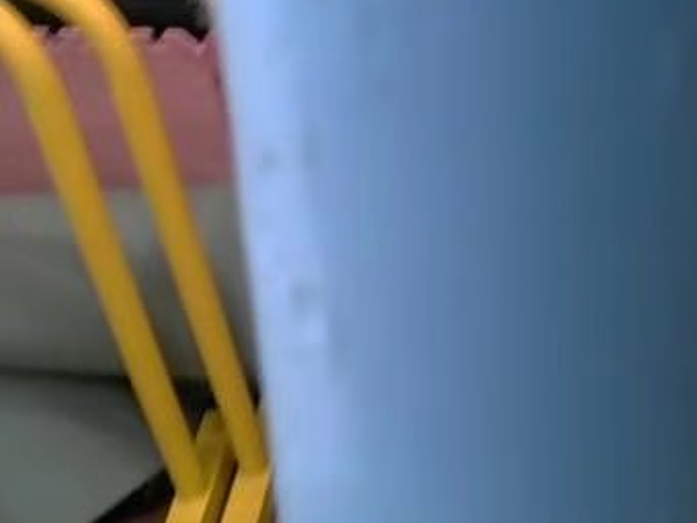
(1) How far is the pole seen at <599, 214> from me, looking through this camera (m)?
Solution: It's 0.045 m away.
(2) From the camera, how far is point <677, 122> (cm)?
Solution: Somewhere near 4.3 cm.
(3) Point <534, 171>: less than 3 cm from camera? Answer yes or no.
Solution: no
